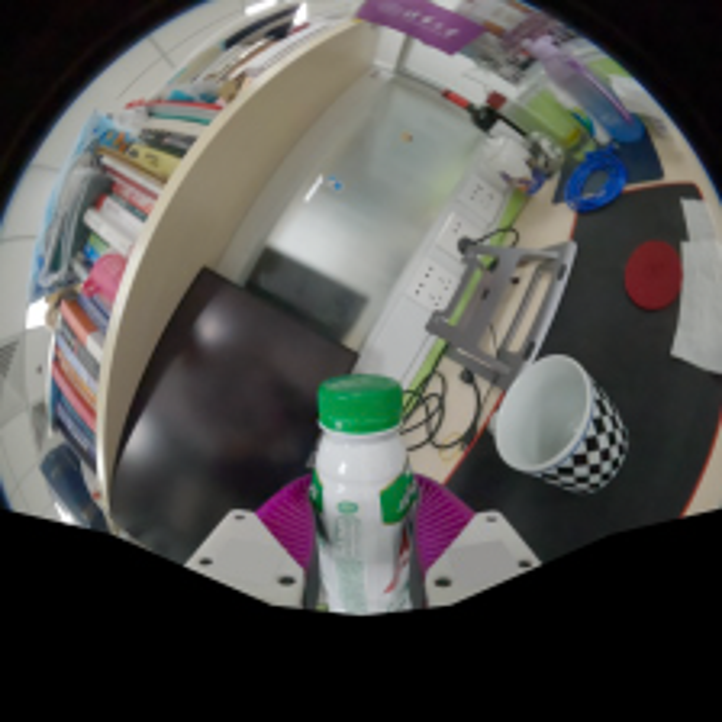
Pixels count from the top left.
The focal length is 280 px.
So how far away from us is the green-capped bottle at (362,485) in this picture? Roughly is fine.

10 centimeters or so.

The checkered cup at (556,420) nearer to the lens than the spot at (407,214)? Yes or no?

yes

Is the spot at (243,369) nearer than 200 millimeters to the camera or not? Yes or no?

no

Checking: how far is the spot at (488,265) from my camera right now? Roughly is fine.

Estimated at 48 centimeters.

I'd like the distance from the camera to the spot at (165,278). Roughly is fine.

I'd estimate 32 centimeters.

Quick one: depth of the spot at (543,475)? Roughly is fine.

That's 14 centimeters.

